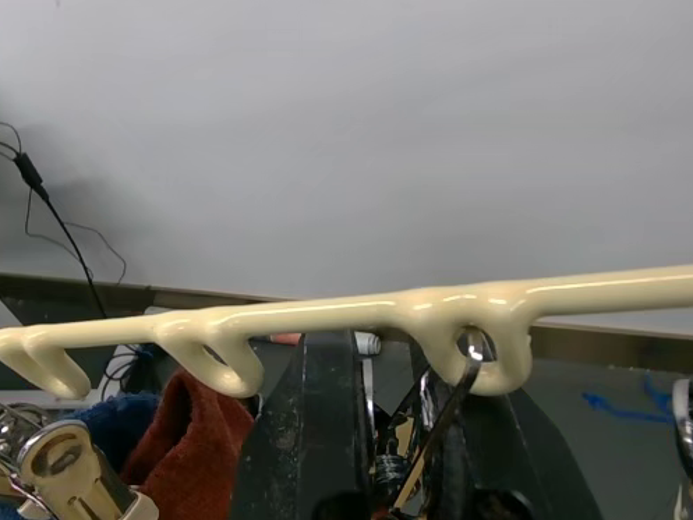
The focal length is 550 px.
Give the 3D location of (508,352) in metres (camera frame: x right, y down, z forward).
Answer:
(0.020, 0.011, 0.068)

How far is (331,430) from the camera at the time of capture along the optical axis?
0.213 ft

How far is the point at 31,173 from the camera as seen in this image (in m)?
0.908

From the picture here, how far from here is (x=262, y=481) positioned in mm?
61

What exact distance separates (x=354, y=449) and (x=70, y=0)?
980 mm

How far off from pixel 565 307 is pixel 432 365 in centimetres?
1.8

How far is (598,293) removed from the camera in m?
0.064

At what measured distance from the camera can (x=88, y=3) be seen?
2.714ft

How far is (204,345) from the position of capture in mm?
79

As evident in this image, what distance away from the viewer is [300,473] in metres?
0.061

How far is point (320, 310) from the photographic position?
76 millimetres

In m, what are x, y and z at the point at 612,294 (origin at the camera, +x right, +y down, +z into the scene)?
(0.031, 0.004, 0.063)

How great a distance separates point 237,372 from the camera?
79 millimetres

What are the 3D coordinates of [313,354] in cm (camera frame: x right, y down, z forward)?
(-0.5, 1.3, 7.6)
